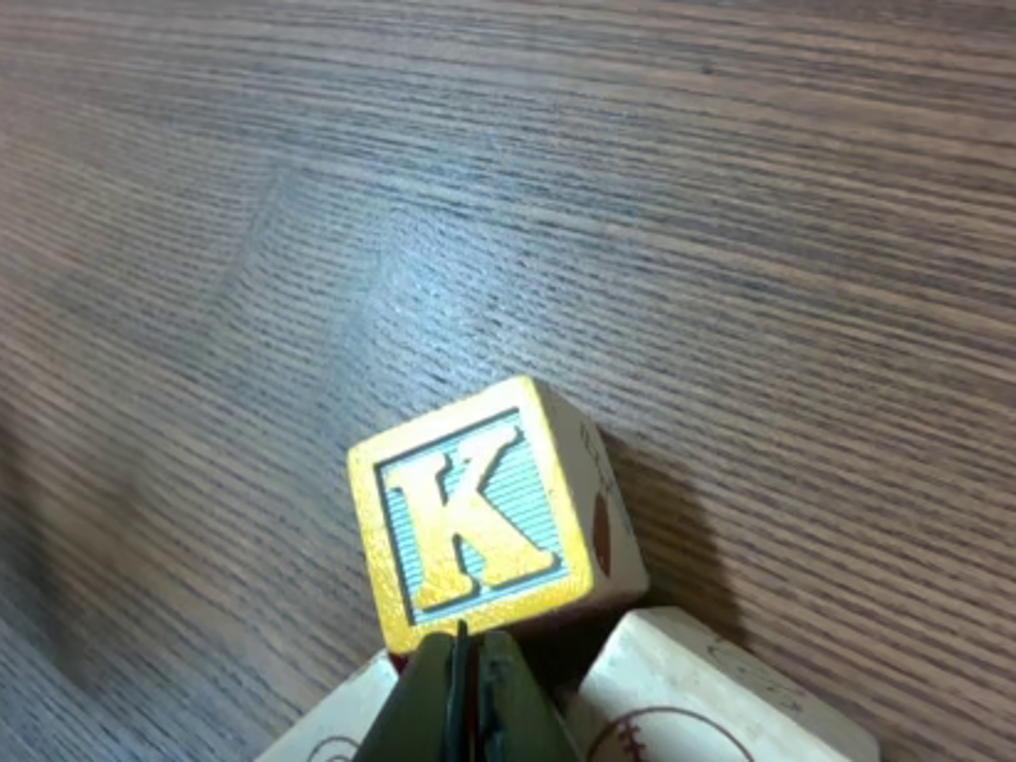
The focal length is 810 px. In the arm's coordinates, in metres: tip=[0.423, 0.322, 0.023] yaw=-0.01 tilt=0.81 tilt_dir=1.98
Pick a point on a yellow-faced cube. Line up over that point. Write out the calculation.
Yellow-faced cube: at (475, 528)
Where the gripper would land: (548, 660)
Gap right in the image ≈ -0.001 m
Gap up in the image ≈ 0.017 m
Image right, in the arm's axes = (cos(yaw), sin(yaw)) = (cos(-0.01), sin(-0.01)) = (1.000, -0.010)
Image up, in the arm's axes = (-sin(yaw), cos(yaw)) = (0.010, 1.000)
Move = gap right · image right + gap up · image up = -0.001 · (1.000, -0.010) + 0.017 · (0.010, 1.000) = (-0.001, 0.017) m
Target = tip + move = (0.423, 0.322) + (-0.001, 0.017) = (0.422, 0.339) m
Length of the move = √((-0.001)² + 0.017²) = 0.017 m
Already lined up (within 0.02 m)? 0.017 < 0.02, so yes
